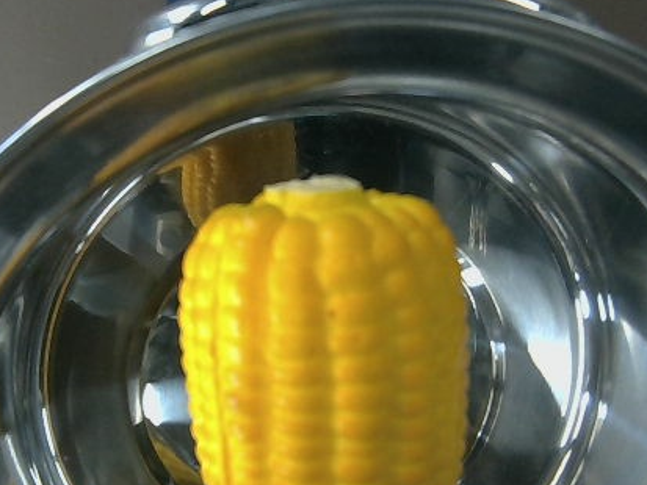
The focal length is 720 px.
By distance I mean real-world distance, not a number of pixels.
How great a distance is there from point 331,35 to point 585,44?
0.05 metres

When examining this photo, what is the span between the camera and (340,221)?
113 millimetres

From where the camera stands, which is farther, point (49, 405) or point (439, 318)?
point (49, 405)

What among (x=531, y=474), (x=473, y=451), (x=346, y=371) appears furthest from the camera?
(x=531, y=474)

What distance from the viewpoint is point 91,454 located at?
225 mm

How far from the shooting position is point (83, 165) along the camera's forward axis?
0.486ft

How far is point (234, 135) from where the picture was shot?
0.566 feet

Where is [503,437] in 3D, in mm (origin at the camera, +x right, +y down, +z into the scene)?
(66, 72, 268)

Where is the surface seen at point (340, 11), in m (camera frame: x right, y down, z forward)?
(0.003, -0.046, 0.148)

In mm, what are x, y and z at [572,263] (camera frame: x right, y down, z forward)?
(81, 7, 242)

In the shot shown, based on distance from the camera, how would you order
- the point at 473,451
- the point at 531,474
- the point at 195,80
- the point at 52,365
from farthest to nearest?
1. the point at 531,474
2. the point at 473,451
3. the point at 52,365
4. the point at 195,80

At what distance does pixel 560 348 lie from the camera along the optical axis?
25.6cm

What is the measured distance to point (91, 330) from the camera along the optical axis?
0.22m

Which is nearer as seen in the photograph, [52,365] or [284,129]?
[284,129]

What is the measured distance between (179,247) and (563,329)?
13.4cm

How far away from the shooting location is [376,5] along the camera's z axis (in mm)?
149

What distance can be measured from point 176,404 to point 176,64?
5.27 inches

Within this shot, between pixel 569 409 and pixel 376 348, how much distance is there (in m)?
0.17

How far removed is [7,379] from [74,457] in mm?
40

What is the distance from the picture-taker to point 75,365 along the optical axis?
0.722ft

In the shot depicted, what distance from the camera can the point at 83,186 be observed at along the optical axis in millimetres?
152

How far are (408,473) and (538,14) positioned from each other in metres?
0.10

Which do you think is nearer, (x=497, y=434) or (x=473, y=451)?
(x=473, y=451)
